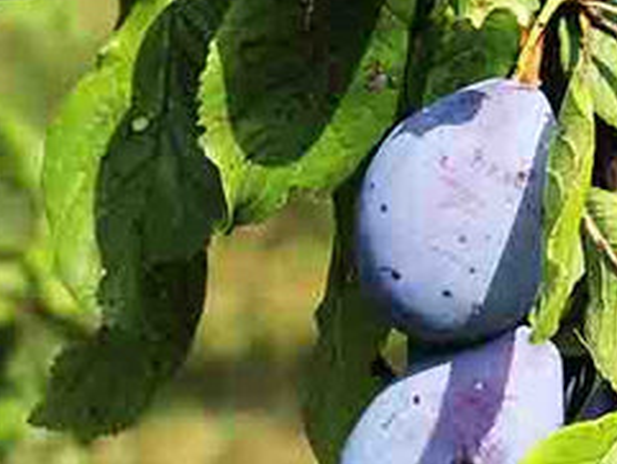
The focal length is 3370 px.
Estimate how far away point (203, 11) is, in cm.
64.4
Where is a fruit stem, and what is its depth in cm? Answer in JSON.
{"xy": [536, 39], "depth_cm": 59.3}
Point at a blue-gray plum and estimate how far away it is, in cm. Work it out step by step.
Pixel: (459, 214)
Edge pixels: (423, 339), (495, 78)
Size in pixels = sqrt((495 - 423)^2 + (339 - 78)^2) = 271 px
Physical size ≈ 4.7 cm
Distance from the camera = focal length * physical size / size in pixels = 3370 * 4.7 / 271 = 58.4 cm
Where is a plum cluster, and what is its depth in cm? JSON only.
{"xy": [469, 349], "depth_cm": 59.2}
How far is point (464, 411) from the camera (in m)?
0.585
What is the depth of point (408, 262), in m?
0.580
